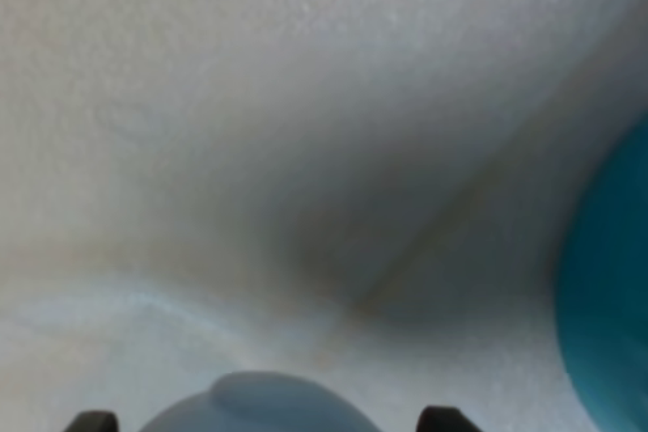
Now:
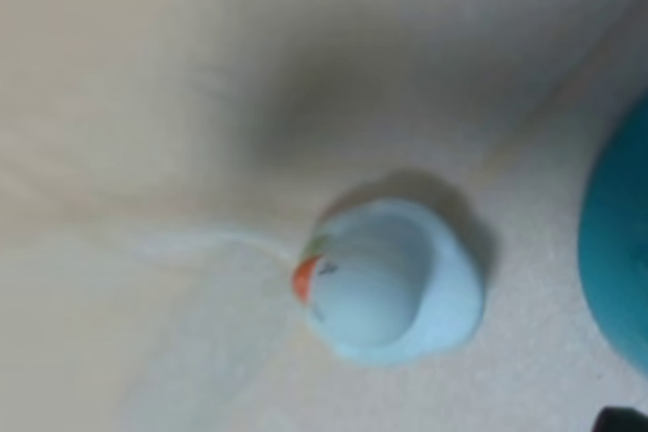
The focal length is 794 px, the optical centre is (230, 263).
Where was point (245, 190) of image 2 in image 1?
[177, 238]
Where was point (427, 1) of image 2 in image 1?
[378, 26]
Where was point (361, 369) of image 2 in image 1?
out of view
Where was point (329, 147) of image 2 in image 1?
[272, 189]
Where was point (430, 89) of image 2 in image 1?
[384, 125]
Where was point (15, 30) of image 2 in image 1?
out of view
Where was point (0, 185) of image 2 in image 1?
out of view
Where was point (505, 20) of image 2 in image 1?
[468, 47]
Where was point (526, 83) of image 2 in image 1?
[495, 118]
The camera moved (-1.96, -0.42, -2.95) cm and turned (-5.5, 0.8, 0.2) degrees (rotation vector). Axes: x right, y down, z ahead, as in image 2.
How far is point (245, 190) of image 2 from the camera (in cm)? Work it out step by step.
In image 1: (177, 238)
Lens distortion: small
With the camera's turn undone = (177, 238) rotated by (5.5, -0.8, -0.2) degrees = (165, 161)
Shift in x = 165 - 245 = -80 px
Pixels from centre = 165 - 230 = -65 px
Depth = (focal length * move right - pixels from centre * move ahead) / shift = (794 * (-1.96) - (-65) * (-2.95)) / (-80) = (-1556.24 - 191.75) / (-80) = -1747.99 / (-80) = 21.8 cm
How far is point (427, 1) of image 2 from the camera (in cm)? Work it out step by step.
In image 1: (378, 26)
Lens distortion: small
With the camera's turn undone = (378, 26) rotated by (5.5, -0.8, -0.2) degrees = (370, -60)
Shift in y = -60 - 1 = -61 px
Pixels from centre = -60 - 263 = -323 px
Depth = (focal length * move down - pixels from centre * move ahead) / shift = (794 * (-0.42) - (-323) * (-2.95)) / (-61) = (-333.48 - 952.85) / (-61) = -1286.33 / (-61) = 21.1 cm
